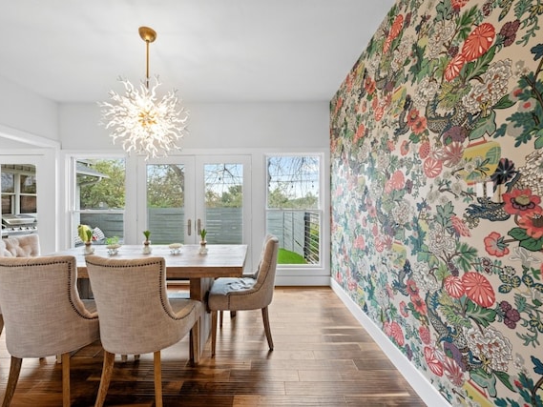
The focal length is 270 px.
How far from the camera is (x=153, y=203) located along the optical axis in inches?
163

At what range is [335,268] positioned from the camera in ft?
12.7

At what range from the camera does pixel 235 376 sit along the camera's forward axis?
6.56 ft

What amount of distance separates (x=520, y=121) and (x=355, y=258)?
2.13 m

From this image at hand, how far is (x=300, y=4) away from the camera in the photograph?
6.94 ft

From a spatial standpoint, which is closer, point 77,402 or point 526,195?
point 526,195

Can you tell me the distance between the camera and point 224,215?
13.7ft

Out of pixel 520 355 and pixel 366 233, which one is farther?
pixel 366 233

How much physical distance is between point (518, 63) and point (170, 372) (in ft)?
8.79

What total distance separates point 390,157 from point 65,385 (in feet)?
8.73

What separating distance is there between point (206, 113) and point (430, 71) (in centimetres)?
314

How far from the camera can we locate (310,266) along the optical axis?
422 centimetres

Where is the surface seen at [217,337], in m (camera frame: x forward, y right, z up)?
(2.56, -0.52, -1.27)

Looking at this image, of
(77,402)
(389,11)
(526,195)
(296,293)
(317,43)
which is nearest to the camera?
(526,195)

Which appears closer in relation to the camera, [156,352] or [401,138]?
[156,352]

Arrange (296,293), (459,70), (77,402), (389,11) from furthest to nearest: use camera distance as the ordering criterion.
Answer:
1. (296,293)
2. (389,11)
3. (77,402)
4. (459,70)

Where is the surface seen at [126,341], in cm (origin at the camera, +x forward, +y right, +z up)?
(154, -84, -80)

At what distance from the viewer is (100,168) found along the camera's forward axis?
4142mm

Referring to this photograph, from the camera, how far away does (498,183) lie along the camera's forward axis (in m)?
1.21

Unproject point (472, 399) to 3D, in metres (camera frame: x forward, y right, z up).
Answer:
(1.39, 0.99, -0.97)

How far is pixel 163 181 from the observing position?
4148 mm

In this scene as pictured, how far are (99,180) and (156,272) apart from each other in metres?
3.42

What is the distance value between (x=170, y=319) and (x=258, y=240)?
2579mm
